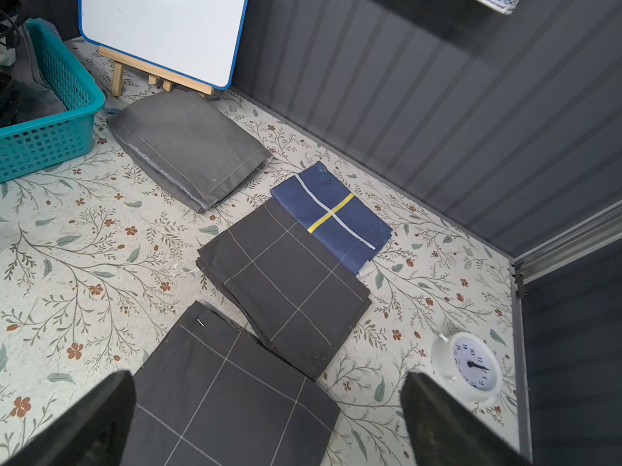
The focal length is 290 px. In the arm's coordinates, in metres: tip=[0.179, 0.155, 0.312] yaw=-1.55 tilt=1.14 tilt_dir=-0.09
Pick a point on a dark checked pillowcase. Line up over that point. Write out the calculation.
Dark checked pillowcase: at (234, 421)
Where the gripper would land: (210, 440)
Error right in the picture ~ 0.025 m
Error up in the picture ~ 0.017 m
Picture right, in the arm's axes = (cos(yaw), sin(yaw)) = (cos(-1.55), sin(-1.55)) = (0.021, -1.000)
Picture up, in the arm's axes = (-sin(yaw), cos(yaw)) = (1.000, 0.021)
Move = error right * picture right + error up * picture up = 0.025 * (0.021, -1.000) + 0.017 * (1.000, 0.021) = (0.018, -0.025) m
Target = tip + move = (0.179, 0.155) + (0.018, -0.025) = (0.197, 0.130) m
Length of the move = sqrt(0.018**2 + (-0.025)**2) = 0.031 m
Lined up already (within 0.02 m)? 0.031 >= 0.02, so no
